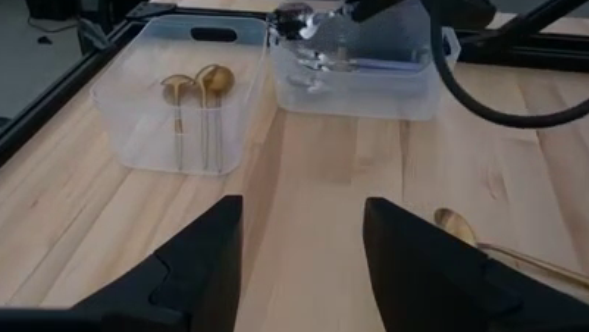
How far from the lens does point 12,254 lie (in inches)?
14.64

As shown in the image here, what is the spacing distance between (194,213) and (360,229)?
0.467ft

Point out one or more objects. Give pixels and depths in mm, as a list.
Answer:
- gold spoon [532,257]: 383 mm

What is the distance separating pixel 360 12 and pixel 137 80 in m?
0.307

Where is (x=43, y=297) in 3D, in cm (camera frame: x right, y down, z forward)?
(-18.5, 9.7, 34.3)

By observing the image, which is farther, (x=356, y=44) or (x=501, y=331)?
(x=356, y=44)

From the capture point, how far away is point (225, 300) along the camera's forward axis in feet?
0.272

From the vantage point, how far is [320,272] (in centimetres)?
36.8

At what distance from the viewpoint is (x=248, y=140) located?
494mm

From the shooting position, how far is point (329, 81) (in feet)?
1.672

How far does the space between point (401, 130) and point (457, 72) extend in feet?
0.518

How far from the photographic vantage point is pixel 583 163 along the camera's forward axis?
0.473m

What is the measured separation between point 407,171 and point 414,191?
0.028 metres

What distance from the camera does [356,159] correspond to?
473 mm

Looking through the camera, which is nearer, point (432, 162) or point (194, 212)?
point (194, 212)

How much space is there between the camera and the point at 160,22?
21.76 inches

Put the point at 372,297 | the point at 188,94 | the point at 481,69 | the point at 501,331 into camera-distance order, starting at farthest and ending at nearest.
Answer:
the point at 481,69 → the point at 188,94 → the point at 372,297 → the point at 501,331

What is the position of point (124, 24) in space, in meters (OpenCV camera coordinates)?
(-0.251, -0.208, 0.675)
